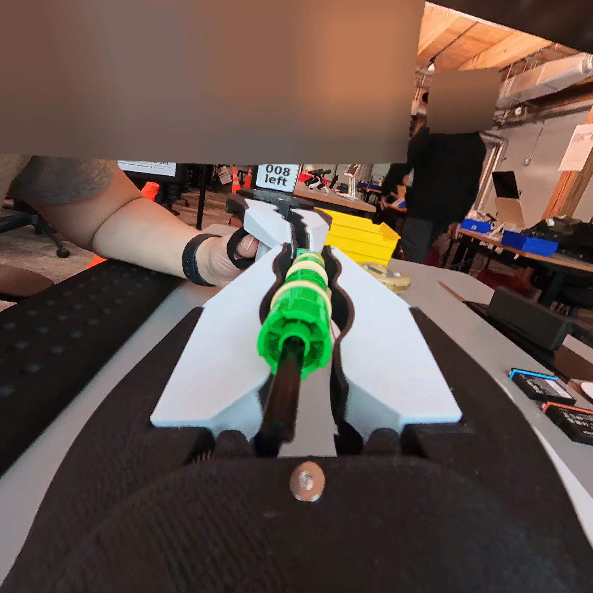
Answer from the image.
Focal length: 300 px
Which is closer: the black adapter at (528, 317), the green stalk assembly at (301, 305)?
The green stalk assembly.
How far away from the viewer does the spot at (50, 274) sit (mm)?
About 1775mm.
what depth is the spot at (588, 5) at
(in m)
About 2.136m.
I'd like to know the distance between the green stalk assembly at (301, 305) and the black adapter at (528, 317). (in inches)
About 22.1in.
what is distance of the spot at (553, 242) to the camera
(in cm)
About 194.3cm.
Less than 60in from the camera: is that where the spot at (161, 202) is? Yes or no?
No.
